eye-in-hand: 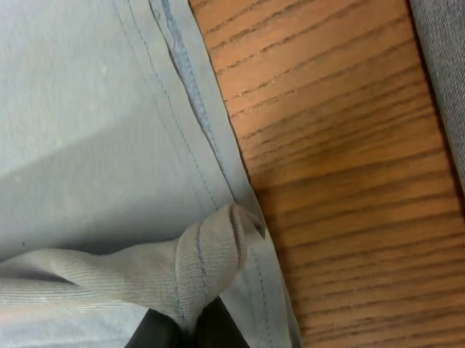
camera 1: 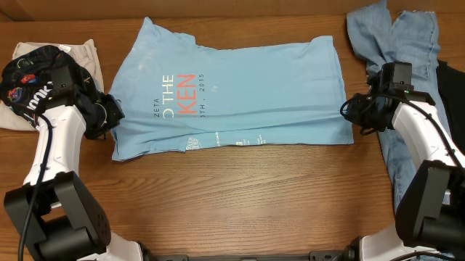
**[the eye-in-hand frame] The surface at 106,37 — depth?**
Roughly 15.2 cm.

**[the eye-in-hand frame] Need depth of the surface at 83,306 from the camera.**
Roughly 16.9 cm.

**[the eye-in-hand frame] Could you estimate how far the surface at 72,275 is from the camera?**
Roughly 16.2 cm.

